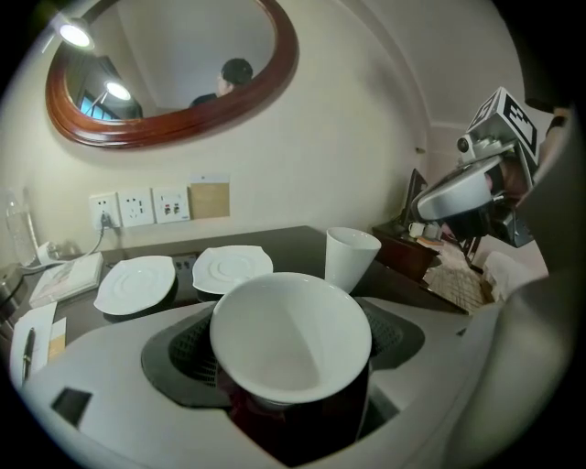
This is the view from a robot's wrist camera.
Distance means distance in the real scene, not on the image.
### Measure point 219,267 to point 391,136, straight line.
Roughly 1.307 meters in a straight line.

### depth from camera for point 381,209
About 0.979 meters from the camera.

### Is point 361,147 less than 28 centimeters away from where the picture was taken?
No

